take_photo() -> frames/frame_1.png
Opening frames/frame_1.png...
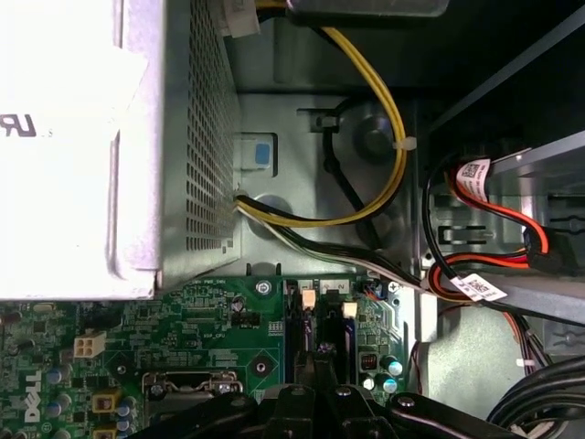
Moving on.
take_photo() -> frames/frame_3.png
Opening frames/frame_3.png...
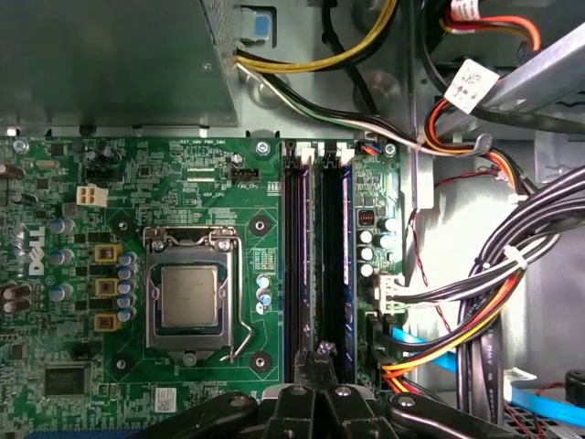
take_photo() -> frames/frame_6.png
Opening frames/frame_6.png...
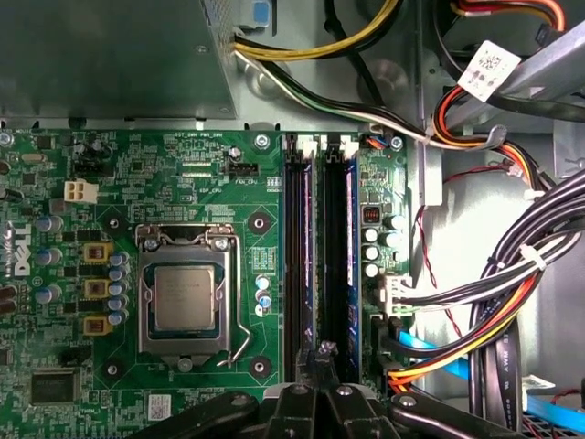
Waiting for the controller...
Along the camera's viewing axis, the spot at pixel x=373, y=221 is 188 millimetres out.
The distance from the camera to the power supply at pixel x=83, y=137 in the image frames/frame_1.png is 60 millimetres.
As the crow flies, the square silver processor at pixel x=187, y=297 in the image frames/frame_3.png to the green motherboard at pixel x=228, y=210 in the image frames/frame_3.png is 52 millimetres.
